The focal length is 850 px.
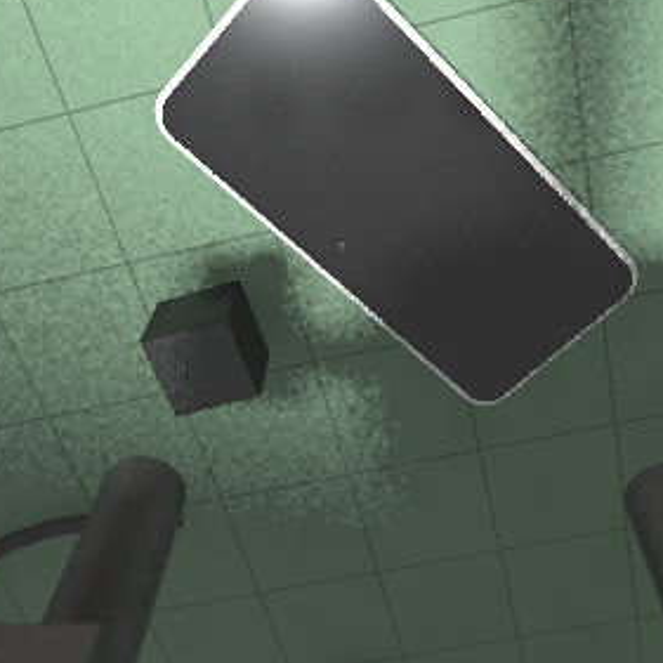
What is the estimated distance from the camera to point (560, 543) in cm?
32.1

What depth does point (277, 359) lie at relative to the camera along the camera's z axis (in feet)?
0.945

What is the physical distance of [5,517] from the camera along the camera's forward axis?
0.323 metres

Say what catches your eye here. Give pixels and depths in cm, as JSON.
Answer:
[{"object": "block", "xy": [206, 348], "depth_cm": 25.5}, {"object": "phone", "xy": [392, 175], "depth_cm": 24.9}]

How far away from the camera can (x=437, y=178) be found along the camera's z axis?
24.9 cm

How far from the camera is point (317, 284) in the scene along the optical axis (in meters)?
0.275

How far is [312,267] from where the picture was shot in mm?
272

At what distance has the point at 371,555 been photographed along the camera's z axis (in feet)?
1.071
